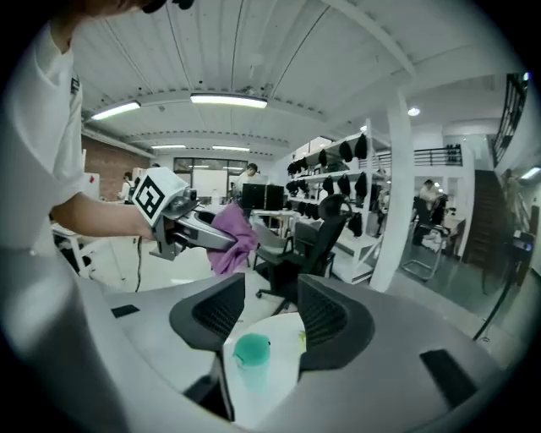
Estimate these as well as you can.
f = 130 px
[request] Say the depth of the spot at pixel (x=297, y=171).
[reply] about 2.58 m
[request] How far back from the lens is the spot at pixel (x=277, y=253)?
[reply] about 1.42 m
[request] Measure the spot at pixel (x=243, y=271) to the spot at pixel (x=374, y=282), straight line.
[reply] about 1.80 m
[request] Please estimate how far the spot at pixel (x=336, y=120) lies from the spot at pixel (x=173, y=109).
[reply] about 3.60 m
